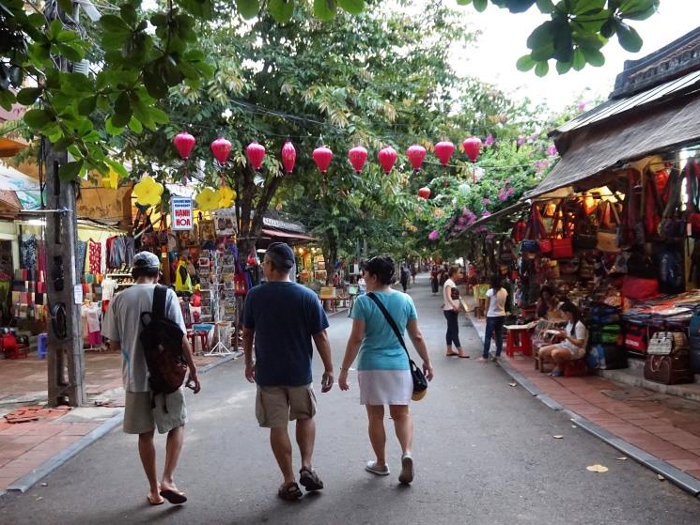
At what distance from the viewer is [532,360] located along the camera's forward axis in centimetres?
1163

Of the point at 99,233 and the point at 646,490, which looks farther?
the point at 99,233

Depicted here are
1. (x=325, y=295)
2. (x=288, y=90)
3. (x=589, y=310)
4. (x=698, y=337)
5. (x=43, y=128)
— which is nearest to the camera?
(x=43, y=128)

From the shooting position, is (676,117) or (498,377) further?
(498,377)

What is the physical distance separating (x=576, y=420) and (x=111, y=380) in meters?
7.21

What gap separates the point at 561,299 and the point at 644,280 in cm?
213

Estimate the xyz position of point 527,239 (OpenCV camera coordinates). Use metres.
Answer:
(3.06, -0.39, 11.13)

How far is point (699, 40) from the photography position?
907cm

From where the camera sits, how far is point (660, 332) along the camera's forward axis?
851 centimetres

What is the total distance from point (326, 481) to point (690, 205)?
5313 mm

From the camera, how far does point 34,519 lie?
4.52m

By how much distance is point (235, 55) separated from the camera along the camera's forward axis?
1253 centimetres

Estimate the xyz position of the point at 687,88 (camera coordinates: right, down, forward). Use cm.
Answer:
(378, -195, 728)

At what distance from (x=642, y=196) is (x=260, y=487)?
21.1ft

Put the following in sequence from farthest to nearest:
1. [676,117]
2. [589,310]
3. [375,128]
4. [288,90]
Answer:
[375,128] > [288,90] > [589,310] > [676,117]

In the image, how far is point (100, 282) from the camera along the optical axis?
1497 centimetres

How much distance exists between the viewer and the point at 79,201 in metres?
14.7

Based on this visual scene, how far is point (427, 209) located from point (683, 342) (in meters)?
11.4

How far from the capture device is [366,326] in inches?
199

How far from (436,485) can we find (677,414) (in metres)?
3.57

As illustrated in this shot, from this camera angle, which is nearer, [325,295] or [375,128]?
[375,128]

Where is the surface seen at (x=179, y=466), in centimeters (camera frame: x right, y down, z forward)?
(-152, 182, 565)

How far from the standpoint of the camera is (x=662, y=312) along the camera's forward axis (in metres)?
8.82
